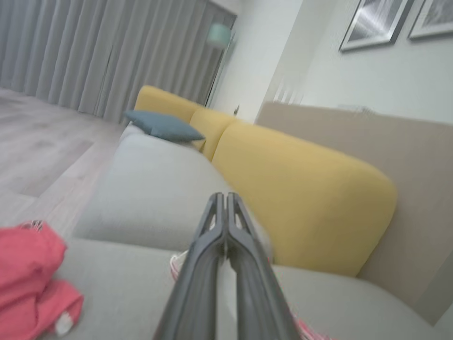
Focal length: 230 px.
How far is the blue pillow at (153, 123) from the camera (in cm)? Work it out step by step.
Real size ≈ 59.5 cm
Endpoints: (126, 116), (204, 137)
Size in the image = √((204 - 126)² + (137 - 116)²) = 81 px
Depth = focal length × real size / size in the image = 230 × 59.5 / 81 = 169.0 cm
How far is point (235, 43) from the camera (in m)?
3.063
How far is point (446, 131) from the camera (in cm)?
69.7
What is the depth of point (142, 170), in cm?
83.4
